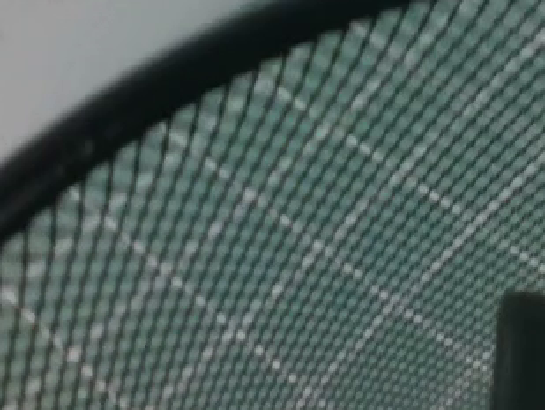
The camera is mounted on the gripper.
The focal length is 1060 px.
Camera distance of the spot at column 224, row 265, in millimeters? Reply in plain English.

The camera is separated from the spot at column 224, row 265 by 442 millimeters.

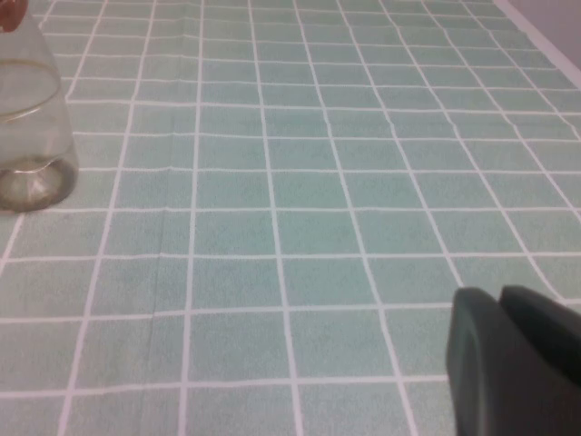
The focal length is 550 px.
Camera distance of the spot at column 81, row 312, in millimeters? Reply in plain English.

The camera is separated from the spot at column 81, row 312 by 275 millimeters.

